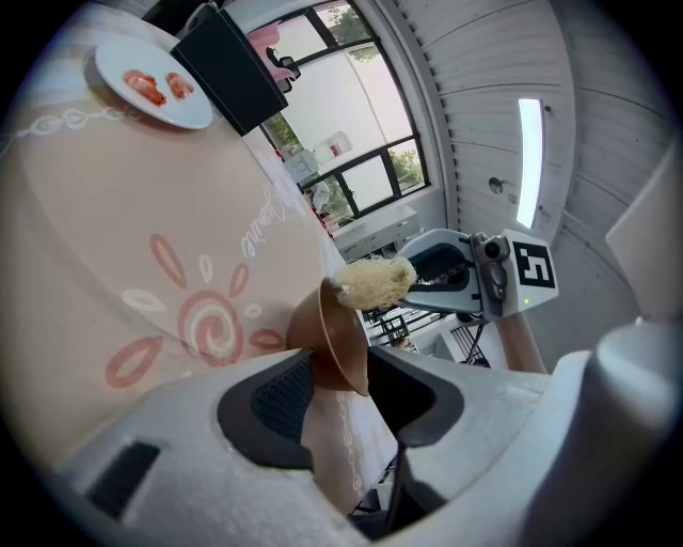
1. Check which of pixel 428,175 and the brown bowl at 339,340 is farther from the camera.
Pixel 428,175
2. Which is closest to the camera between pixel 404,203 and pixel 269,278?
Pixel 269,278
